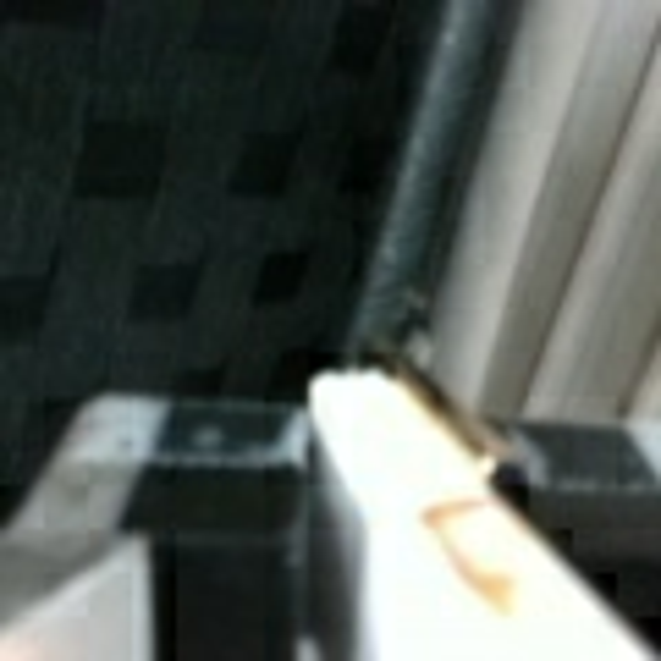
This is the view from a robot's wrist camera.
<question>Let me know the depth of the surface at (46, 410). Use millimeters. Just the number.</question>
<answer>352</answer>
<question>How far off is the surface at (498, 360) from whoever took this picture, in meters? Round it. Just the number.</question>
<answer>0.40</answer>
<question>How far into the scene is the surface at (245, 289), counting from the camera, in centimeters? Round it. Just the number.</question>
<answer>40</answer>
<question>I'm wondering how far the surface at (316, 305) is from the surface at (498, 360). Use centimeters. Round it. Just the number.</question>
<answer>11</answer>
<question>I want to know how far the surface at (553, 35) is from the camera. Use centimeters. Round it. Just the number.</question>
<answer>37</answer>
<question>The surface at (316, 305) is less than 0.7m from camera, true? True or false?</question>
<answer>true</answer>
